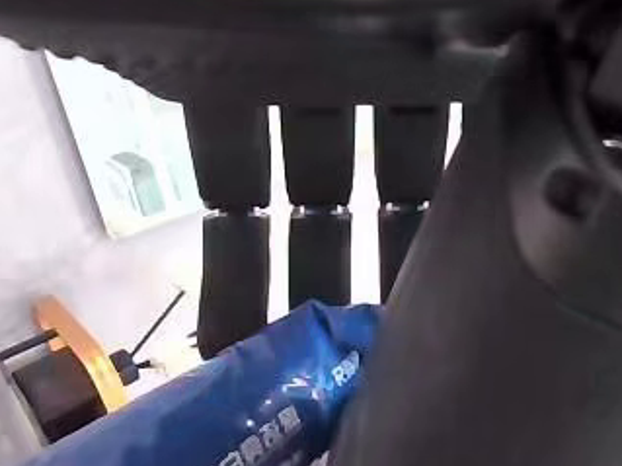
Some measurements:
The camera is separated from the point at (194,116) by 13.9 centimeters.
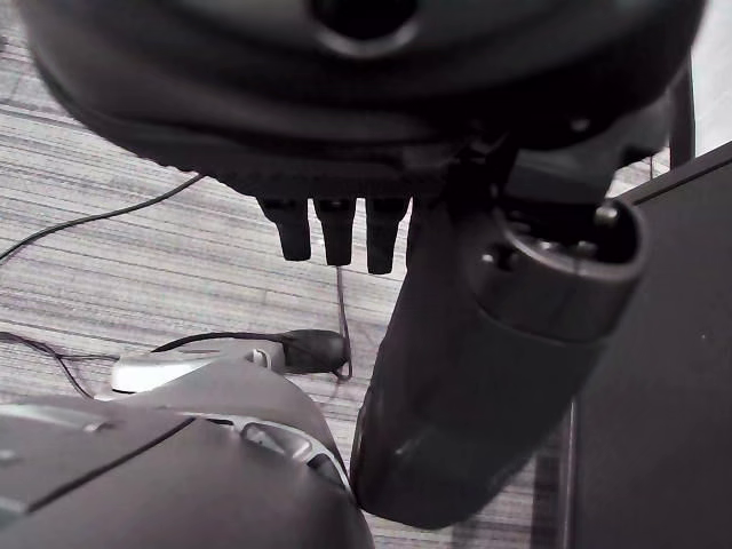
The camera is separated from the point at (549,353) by 7.7 centimeters.
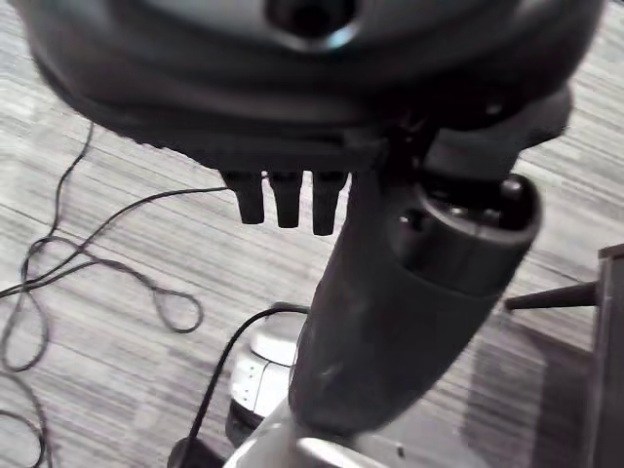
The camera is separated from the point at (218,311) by 60.2 centimeters.
